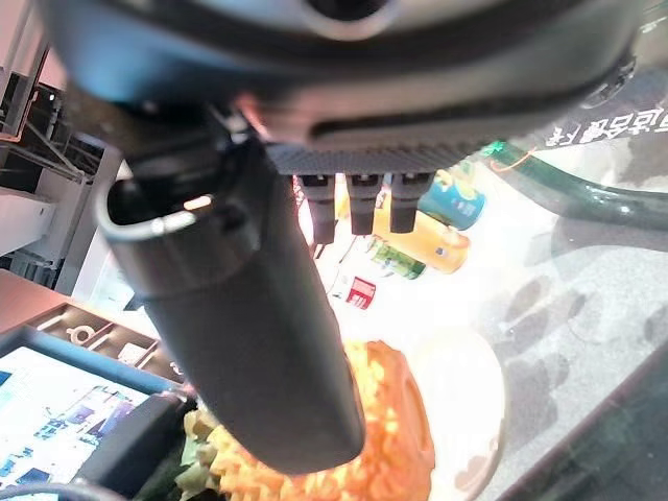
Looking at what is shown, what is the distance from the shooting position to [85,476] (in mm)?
158

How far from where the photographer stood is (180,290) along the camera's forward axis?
0.055 m

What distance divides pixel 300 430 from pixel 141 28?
9.0 cm

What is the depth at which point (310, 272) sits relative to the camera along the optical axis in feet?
0.230

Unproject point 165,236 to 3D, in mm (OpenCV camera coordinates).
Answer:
(-26, -4, 49)

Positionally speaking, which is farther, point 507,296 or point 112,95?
point 507,296

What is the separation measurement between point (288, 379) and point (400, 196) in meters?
0.097

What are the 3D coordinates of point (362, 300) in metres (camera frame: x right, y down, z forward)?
(0.061, 0.084, 0.662)

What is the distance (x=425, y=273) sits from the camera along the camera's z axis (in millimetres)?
518

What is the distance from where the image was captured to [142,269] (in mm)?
52

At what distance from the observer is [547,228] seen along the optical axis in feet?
1.160

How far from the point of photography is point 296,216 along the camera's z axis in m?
0.068

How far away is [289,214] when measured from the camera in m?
0.064

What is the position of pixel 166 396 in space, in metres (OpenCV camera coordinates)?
(-0.107, 0.087, 0.201)

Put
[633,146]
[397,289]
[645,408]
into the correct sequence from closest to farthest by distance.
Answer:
[645,408]
[633,146]
[397,289]

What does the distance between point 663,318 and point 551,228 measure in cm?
15.2

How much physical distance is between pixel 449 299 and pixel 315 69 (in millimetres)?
438

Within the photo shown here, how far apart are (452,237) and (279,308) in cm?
41.1

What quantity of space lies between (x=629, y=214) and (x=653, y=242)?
0.133 ft

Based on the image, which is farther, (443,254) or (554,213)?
(443,254)

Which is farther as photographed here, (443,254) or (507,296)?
(443,254)

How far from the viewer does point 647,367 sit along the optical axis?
0.698ft

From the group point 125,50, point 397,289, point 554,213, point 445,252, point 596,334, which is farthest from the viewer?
point 397,289
